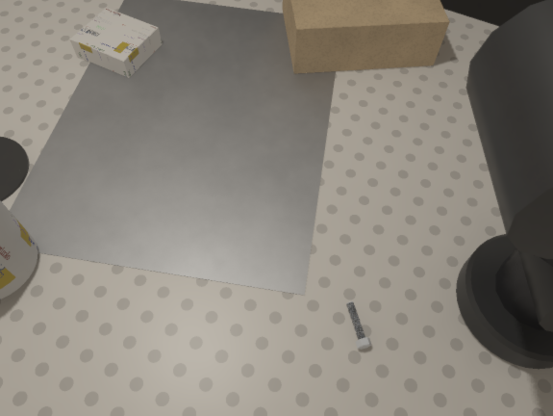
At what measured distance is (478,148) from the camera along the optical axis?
58.6cm

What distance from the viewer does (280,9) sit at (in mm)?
720

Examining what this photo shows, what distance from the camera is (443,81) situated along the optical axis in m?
0.646

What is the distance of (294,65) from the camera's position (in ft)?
2.082

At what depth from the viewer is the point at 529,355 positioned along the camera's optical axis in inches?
16.69

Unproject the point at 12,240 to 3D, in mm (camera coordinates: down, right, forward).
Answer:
(30, -243, 445)

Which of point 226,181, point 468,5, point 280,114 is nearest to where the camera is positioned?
point 226,181

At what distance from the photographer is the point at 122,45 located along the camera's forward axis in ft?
2.054

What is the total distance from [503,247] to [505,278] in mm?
52

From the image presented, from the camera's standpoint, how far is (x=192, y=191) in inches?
21.48

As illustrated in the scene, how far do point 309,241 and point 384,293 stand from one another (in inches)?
3.73

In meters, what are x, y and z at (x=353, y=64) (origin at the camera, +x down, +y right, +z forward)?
(-0.195, 0.104, 0.642)

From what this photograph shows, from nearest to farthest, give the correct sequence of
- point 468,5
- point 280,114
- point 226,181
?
point 226,181 → point 280,114 → point 468,5

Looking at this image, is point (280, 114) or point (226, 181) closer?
point (226, 181)

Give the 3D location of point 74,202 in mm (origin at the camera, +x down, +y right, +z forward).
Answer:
(-6, -225, 535)

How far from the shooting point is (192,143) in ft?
1.909

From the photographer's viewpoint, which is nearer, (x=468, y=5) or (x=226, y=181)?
(x=226, y=181)

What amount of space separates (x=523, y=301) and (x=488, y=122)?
8.98 inches

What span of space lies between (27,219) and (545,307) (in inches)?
19.84

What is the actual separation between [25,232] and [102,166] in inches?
4.73

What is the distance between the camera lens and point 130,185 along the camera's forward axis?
54.8 cm

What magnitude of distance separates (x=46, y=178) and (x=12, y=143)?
0.226 ft
